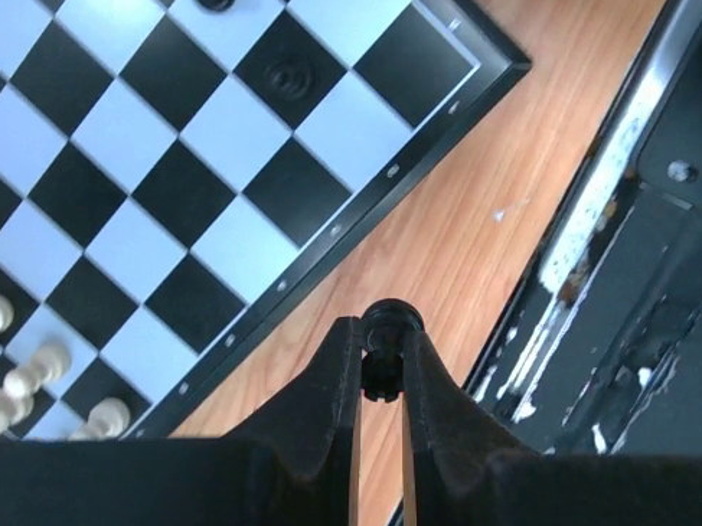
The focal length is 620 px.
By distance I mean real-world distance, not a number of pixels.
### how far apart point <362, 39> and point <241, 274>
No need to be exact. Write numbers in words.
ten centimetres

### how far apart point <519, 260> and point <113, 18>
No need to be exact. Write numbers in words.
eighteen centimetres

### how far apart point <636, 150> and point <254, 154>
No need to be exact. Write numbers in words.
fourteen centimetres

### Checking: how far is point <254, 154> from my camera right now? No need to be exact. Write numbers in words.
twenty-four centimetres

